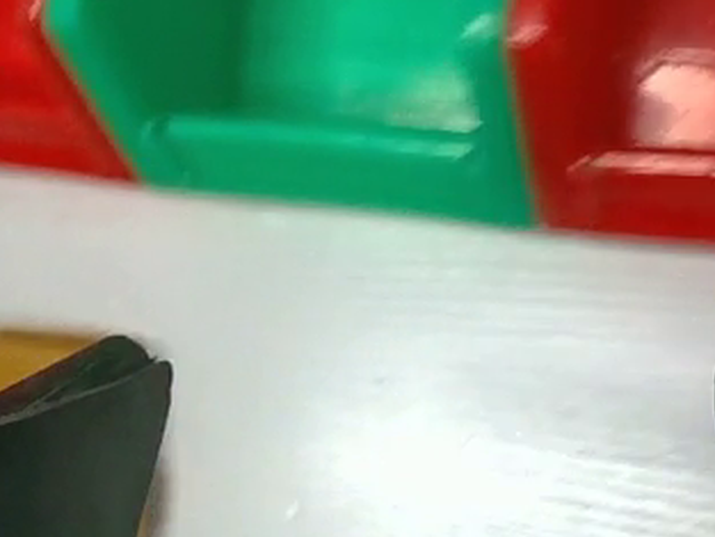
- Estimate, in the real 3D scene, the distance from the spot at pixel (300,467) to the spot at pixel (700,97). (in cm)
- 16.5 cm
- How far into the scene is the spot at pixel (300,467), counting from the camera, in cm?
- 31.6 cm
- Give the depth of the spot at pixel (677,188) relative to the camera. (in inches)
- 8.7 in
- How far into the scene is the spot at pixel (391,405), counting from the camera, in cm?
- 30.2 cm
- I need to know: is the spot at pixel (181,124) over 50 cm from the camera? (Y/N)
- N
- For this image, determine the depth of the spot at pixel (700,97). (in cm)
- 25.9 cm
